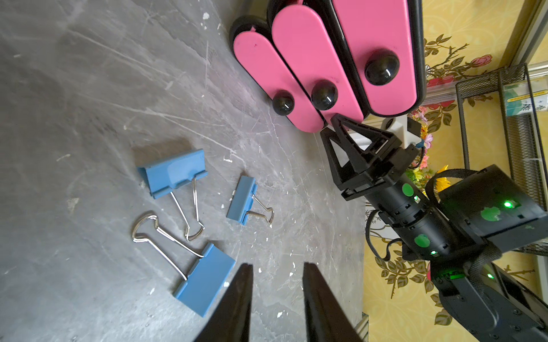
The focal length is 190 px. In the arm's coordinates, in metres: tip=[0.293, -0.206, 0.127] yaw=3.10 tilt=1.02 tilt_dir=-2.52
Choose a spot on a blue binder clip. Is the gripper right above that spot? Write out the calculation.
Blue binder clip: pixel (246, 189)
Going straight down, the gripper lands at: (167, 234)
Offset right in the picture ≈ 0.083 m
Offset up in the picture ≈ 0.035 m
Picture right, in the arm's axes = (cos(yaw), sin(yaw)) = (cos(3.10), sin(3.10)) = (-0.999, 0.042)
Picture up, in the arm's axes = (-sin(yaw), cos(yaw)) = (-0.042, -0.999)
Move = offset right · picture right + offset up · picture up = 0.083 · (-0.999, 0.042) + 0.035 · (-0.042, -0.999) = (-0.084, -0.031) m
New position = tip + move = (0.293, -0.206) + (-0.084, -0.031) = (0.209, -0.237) m
Length of the move = √((-0.084)² + (-0.031)²) = 0.090 m
Lined up (within 0.02 m)? 0.090 ≥ 0.02, so no
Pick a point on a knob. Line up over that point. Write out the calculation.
Knob: pixel (383, 63)
Going straight down, the gripper lands at: (167, 234)
Offset right in the picture ≈ 0.121 m
Offset up in the picture ≈ 0.147 m
Picture right, in the arm's axes = (cos(yaw), sin(yaw)) = (cos(3.10), sin(3.10)) = (-0.999, 0.042)
Picture up, in the arm's axes = (-sin(yaw), cos(yaw)) = (-0.042, -0.999)
Move = offset right · picture right + offset up · picture up = 0.121 · (-0.999, 0.042) + 0.147 · (-0.042, -0.999) = (-0.127, -0.142) m
New position = tip + move = (0.293, -0.206) + (-0.127, -0.142) = (0.166, -0.348) m
Length of the move = √((-0.127)² + (-0.142)²) = 0.191 m
Lined up already (within 0.02 m)? 0.191 ≥ 0.02, so no
